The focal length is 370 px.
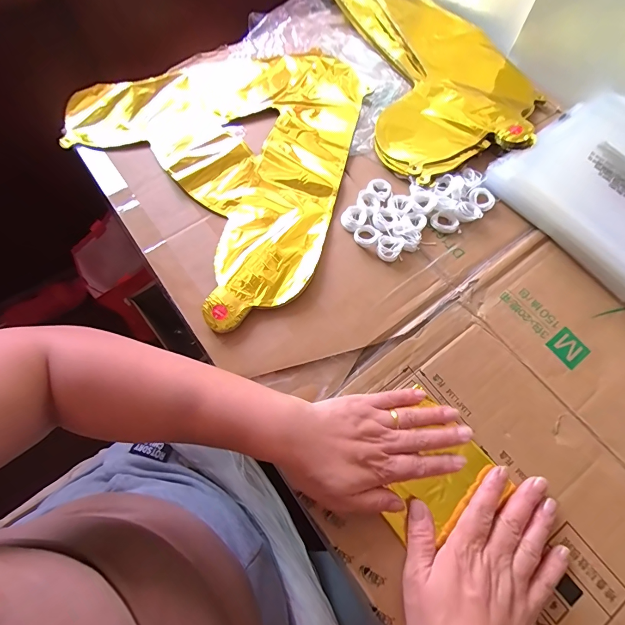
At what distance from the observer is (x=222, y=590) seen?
343 mm

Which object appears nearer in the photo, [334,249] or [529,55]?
[334,249]

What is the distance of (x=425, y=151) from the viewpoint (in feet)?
1.490

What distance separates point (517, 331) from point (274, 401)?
0.850ft

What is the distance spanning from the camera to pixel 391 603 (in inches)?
11.71

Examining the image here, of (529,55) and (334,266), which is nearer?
(334,266)

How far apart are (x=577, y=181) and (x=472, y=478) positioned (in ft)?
1.156

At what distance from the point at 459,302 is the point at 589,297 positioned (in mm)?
143

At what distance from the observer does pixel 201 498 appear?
0.426m

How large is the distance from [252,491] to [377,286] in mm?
306

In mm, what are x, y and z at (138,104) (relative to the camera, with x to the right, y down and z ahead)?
(-236, -283, 501)

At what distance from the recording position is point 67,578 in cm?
21.3

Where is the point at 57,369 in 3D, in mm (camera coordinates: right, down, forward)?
(-179, 40, 259)

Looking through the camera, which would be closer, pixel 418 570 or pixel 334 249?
pixel 418 570

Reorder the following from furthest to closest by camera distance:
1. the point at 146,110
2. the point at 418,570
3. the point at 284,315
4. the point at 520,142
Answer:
the point at 146,110, the point at 520,142, the point at 284,315, the point at 418,570

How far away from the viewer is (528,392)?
354 millimetres

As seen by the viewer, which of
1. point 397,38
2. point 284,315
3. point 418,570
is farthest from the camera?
point 397,38

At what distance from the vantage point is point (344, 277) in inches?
15.60

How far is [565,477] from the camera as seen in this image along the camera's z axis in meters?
0.327

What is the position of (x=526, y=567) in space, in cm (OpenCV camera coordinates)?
(16.6, 19.8, 28.6)

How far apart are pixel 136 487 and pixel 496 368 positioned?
407 mm

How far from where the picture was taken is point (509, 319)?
0.382 metres

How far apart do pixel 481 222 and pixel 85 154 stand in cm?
50.5
